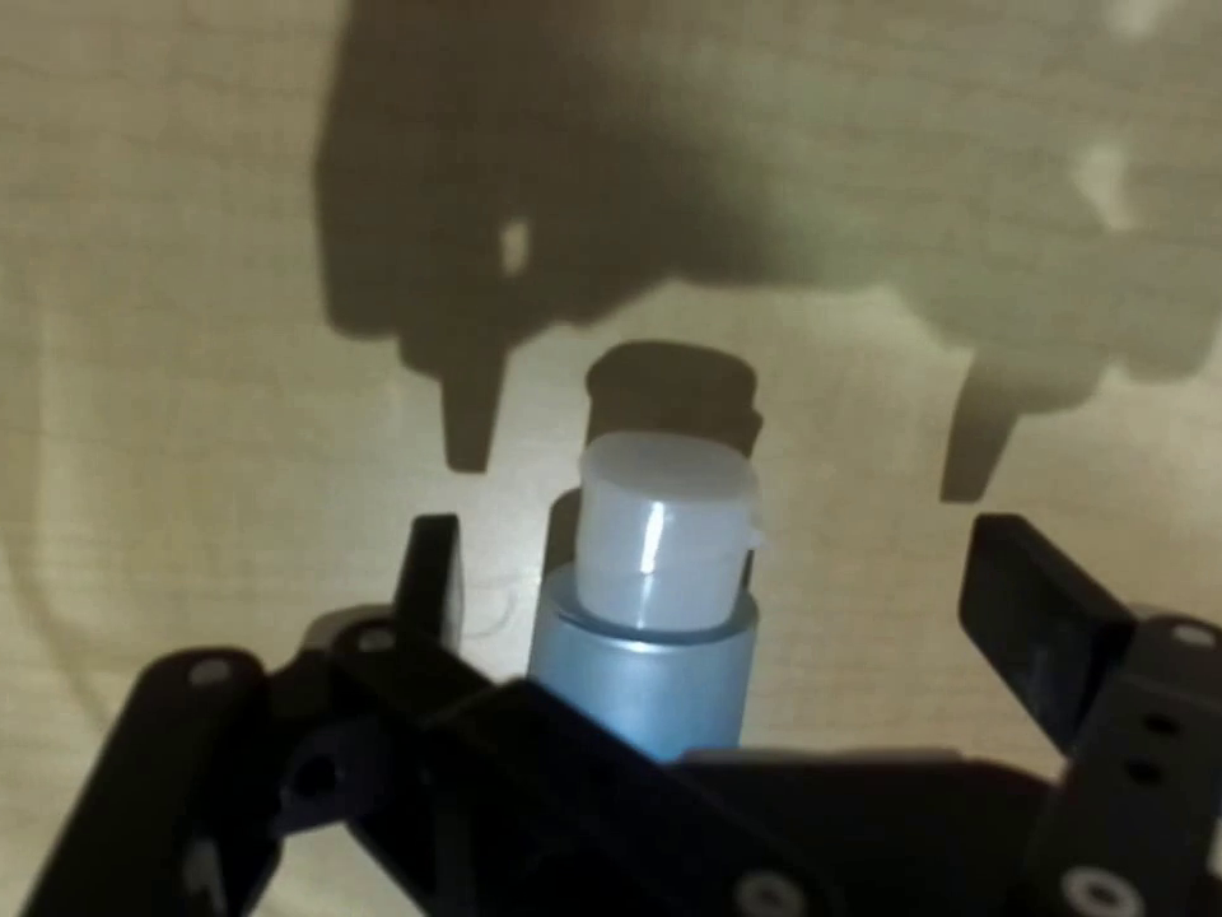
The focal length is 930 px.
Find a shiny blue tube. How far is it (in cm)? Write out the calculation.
Position in the image: (654, 683)
Edge pixels: (532, 651), (747, 682)
Span in the image = √((747 - 532)² + (682 - 651)²) = 217 px
Actual span ≈ 4.0 cm
Depth = focal length · actual span / span in the image = 930 · 4.0 / 217 = 17.1 cm
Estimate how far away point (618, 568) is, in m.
0.16
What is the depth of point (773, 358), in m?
0.17
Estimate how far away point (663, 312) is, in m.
0.17
